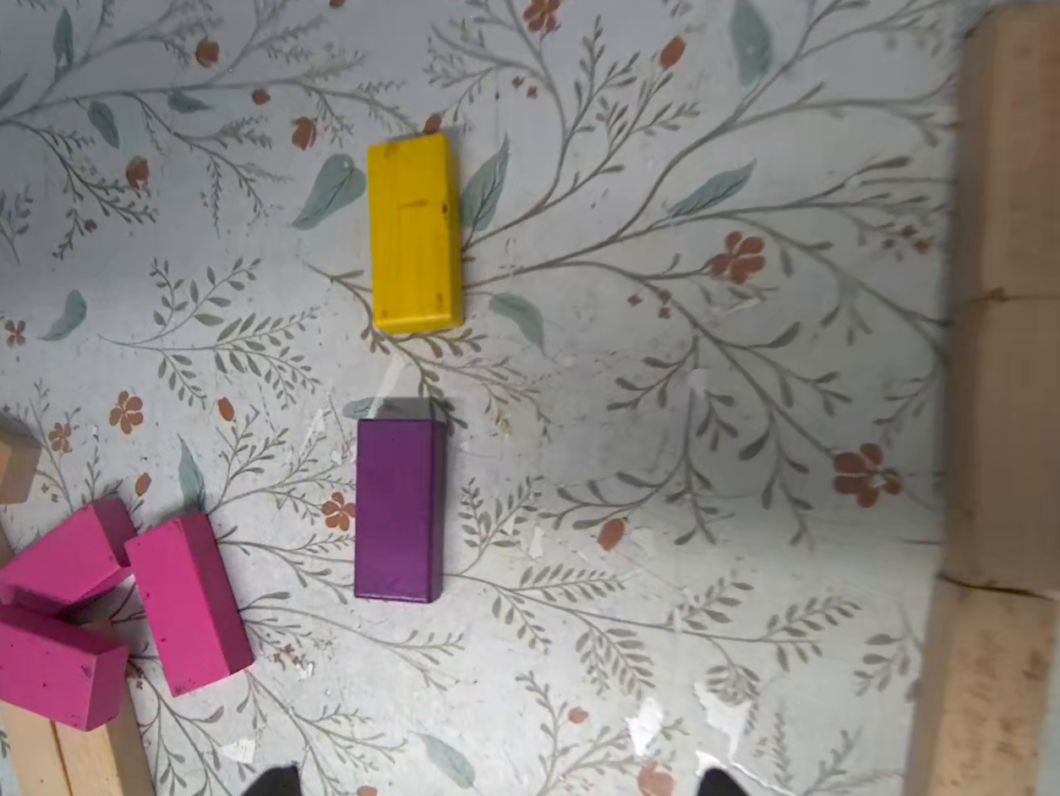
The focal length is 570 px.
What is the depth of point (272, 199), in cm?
22.5
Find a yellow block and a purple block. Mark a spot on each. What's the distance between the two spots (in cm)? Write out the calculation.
Yellow block: at (415, 165), depth: about 19.7 cm
Purple block: at (398, 447), depth: about 20.0 cm
Gap in the image plane: about 9.1 cm
Depth gap = 20.0 - 19.7 = 0.3 cm
Distance = sqrt(gap in the image plane^2 + depth gap^2) = sqrt(9.1^2 + 0.3^2) = 9.1 cm
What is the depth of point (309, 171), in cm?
22.2
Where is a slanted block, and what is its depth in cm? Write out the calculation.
Position in the image: (183, 584)
Opposite edges: (147, 616), (232, 590)
Apparent span = sqrt((232 - 147)^2 + (616 - 590)^2) = 89 px
True span: about 3.3 cm
Depth = focal length * true span / apparent span = 570 * 3.3 / 89 = 21.1 cm
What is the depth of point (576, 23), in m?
0.198
